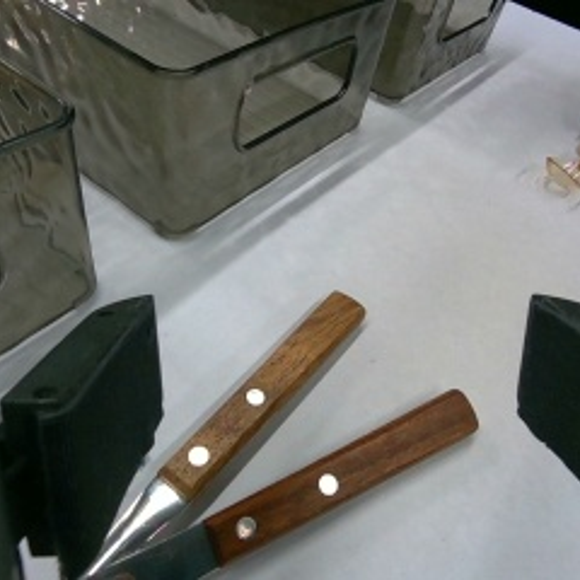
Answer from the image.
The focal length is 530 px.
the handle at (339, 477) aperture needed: 1.4cm.
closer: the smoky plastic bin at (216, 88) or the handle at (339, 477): The handle.
